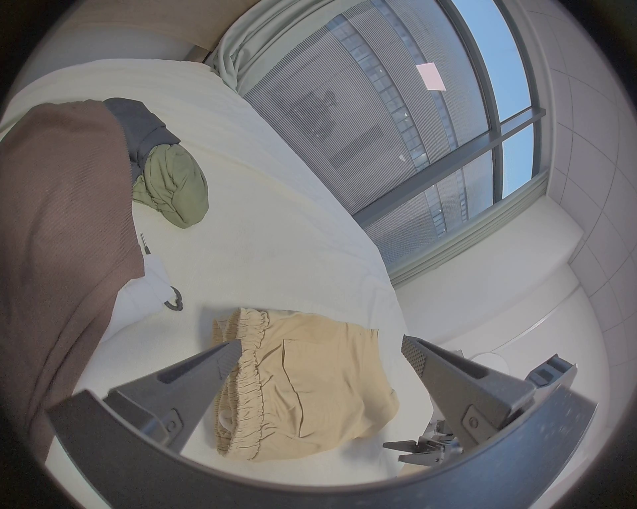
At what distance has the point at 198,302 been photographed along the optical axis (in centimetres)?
17.3

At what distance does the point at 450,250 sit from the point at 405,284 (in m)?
0.66

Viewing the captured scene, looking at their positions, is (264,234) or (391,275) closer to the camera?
(264,234)

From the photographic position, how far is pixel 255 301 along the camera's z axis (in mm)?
242

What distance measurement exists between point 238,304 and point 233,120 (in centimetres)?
60.5

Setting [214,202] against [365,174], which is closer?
[214,202]

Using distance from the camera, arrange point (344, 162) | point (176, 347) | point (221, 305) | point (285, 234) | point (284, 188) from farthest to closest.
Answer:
point (344, 162), point (284, 188), point (285, 234), point (221, 305), point (176, 347)

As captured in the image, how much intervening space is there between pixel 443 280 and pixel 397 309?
1.14 m

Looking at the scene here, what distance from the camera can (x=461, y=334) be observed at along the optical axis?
1.51 m

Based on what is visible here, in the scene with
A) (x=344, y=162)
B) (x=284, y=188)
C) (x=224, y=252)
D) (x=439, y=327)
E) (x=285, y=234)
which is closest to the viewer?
(x=224, y=252)

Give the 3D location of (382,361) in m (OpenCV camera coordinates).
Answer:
(0.192, 0.329, 0.464)

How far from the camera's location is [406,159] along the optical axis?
118.4cm

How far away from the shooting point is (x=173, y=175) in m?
0.17

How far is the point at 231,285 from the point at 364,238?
3.765 ft

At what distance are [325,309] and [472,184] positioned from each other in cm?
194.1

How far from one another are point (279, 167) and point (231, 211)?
0.37 meters

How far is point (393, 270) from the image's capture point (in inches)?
69.52

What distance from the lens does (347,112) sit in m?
0.92

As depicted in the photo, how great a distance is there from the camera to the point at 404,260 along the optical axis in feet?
5.71

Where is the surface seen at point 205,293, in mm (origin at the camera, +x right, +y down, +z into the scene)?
(-141, 47, 186)

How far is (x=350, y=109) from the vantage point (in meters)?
0.91

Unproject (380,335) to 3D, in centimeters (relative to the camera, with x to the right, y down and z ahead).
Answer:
(21.4, 28.3, 55.9)

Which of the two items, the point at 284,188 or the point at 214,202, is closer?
the point at 214,202
